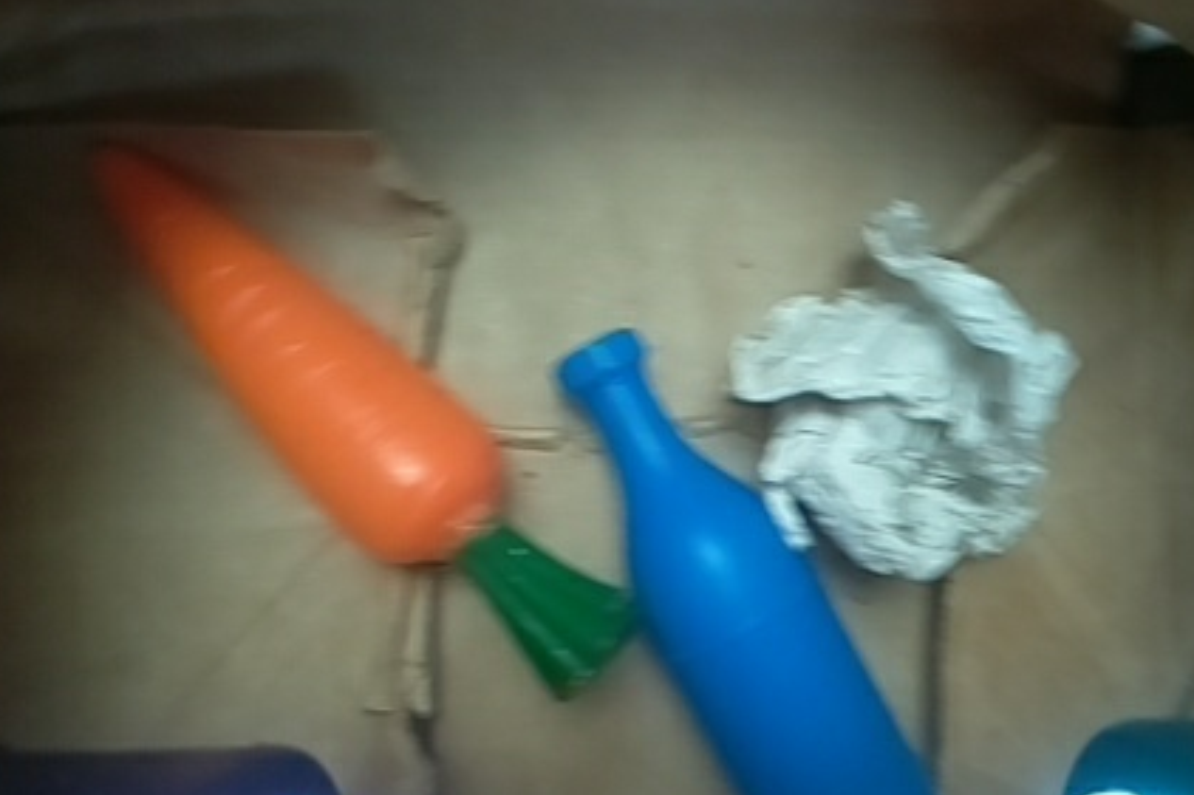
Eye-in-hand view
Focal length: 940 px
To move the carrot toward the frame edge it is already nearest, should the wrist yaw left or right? right
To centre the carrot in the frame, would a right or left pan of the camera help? left
